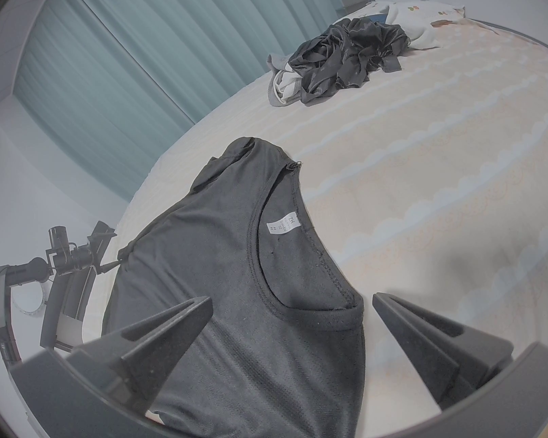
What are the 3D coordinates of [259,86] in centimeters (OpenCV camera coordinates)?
(-7.6, -61.4, 69.3)

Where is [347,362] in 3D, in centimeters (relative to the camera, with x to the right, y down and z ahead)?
(4.6, 9.4, 9.0)

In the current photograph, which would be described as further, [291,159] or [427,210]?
[291,159]

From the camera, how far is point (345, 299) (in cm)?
11.4

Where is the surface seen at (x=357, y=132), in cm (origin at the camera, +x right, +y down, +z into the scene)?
(10.6, -11.1, 19.7)

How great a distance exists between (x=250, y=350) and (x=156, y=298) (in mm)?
202

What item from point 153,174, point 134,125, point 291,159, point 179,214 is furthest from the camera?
point 134,125

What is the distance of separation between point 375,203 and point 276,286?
0.115 m

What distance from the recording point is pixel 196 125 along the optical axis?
1.068 metres

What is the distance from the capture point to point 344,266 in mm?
129

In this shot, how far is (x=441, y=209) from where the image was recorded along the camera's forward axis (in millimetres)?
101

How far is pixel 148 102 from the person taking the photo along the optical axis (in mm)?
1215

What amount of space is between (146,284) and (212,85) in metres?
1.545

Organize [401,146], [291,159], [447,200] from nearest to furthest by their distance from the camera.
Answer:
[447,200], [401,146], [291,159]

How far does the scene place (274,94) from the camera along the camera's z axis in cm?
36.7

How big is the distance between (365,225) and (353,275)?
0.043 m

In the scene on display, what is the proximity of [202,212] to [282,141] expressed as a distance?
0.592 ft

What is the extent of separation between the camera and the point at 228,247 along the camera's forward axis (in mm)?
213

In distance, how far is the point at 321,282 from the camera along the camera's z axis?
0.434ft

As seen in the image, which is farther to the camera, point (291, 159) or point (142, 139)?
point (142, 139)

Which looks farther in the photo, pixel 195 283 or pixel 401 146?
pixel 195 283

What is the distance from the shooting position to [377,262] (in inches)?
4.55

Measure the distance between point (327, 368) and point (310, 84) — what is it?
1.363 feet
